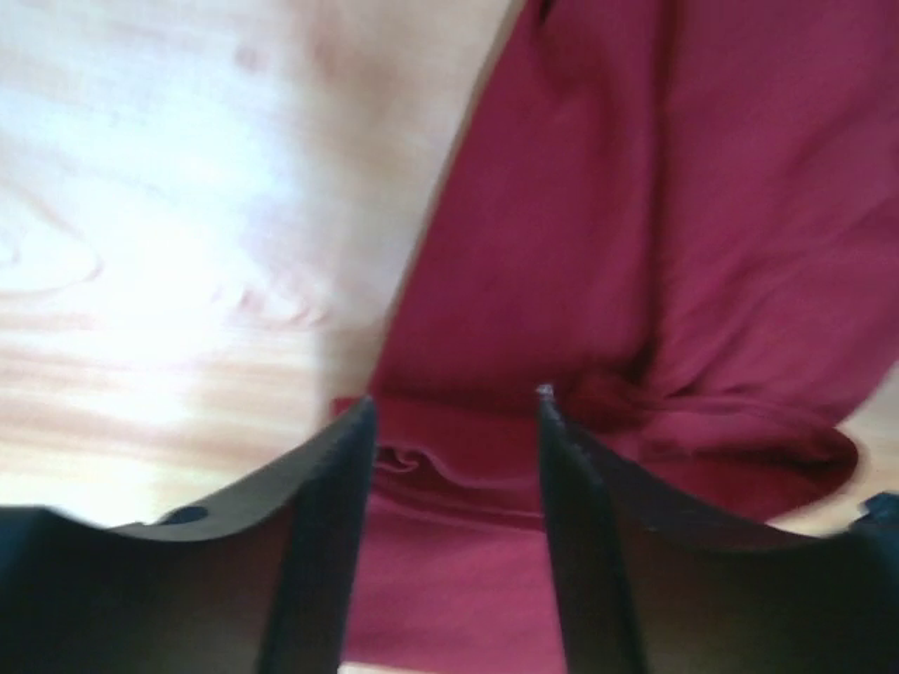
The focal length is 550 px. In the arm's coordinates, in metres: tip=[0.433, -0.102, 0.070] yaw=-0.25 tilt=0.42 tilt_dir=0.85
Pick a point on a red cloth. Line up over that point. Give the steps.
Red cloth: pixel (659, 212)
Going straight down, the gripper lands at: (426, 328)
Offset right in the picture ≈ 0.077 m
Offset up in the picture ≈ 0.041 m
Picture right, in the arm's axes = (cos(yaw), sin(yaw)) = (cos(-0.25), sin(-0.25)) = (0.969, -0.247)
Picture up, in the arm's axes = (-sin(yaw), cos(yaw)) = (0.247, 0.969)
Move = offset right × picture right + offset up × picture up = 0.077 × (0.969, -0.247) + 0.041 × (0.247, 0.969) = (0.085, 0.021) m
New position = tip + move = (0.433, -0.102) + (0.085, 0.021) = (0.518, -0.081) m
Distance to move = √(0.085² + 0.021²) = 0.088 m
Lined up before the move (within 0.02 m)? 0.088 ≥ 0.02, so no
